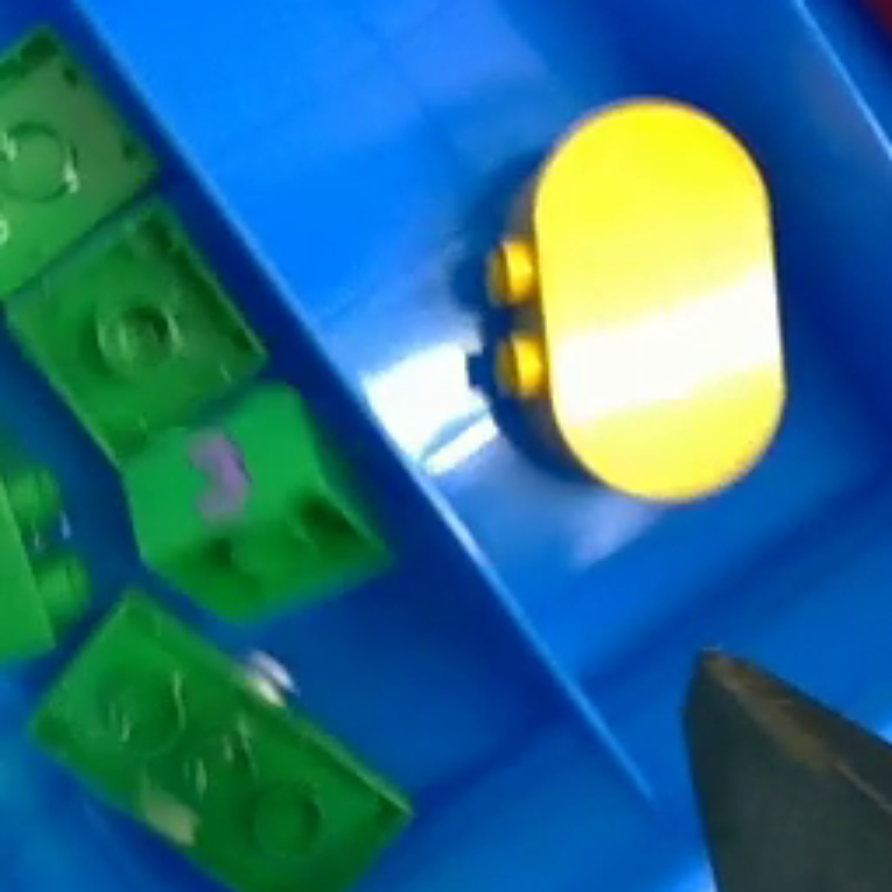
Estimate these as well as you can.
> Moving the green brick at (152, 711) which way, right or left, would make it more off-centre in the picture?
left
> Is a right pan the correct fix for the green brick at (152, 711) being off-centre?
no
